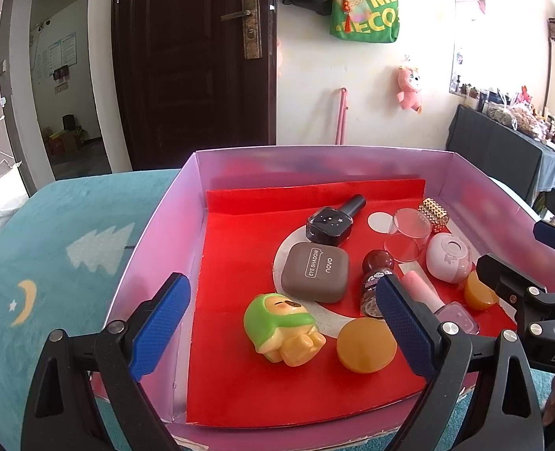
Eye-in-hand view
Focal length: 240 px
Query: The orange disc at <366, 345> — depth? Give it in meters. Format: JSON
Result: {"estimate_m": 0.123}
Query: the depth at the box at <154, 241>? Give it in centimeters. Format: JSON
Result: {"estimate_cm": 13.6}
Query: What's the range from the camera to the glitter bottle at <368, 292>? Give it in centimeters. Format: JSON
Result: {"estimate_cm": 15.1}
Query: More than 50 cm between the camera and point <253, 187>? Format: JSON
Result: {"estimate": false}
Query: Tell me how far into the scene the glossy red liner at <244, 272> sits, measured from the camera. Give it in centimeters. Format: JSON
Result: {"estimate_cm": 19.2}
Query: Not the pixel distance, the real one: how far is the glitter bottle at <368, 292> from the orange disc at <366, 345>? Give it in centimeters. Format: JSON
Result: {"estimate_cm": 3.9}
